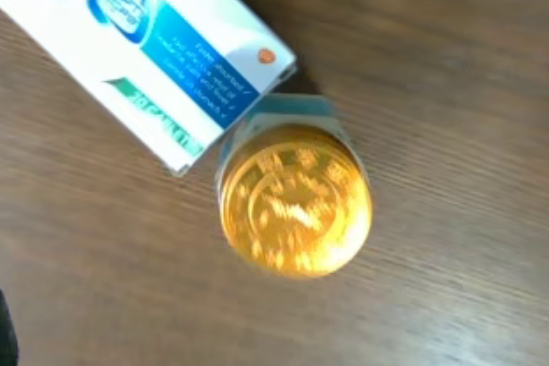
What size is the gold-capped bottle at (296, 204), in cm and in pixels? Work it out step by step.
Actual size ≈ 4.8 cm
Opposite edges: (248, 113), (332, 272)
Apparent size = √((332 − 248)² + (272 − 113)²) = 180 px
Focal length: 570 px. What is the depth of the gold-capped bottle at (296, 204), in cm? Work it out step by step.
Depth = focal length × actual size / apparent size = 570 × 4.8 / 180 = 15.2 cm
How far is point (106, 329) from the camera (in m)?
0.21
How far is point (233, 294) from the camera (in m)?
0.21
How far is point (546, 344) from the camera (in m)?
0.22
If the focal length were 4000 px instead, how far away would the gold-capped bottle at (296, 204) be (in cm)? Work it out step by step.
Depth = focal length × actual size / apparent size = 4000 × 4.8 / 180 = 106.7 cm
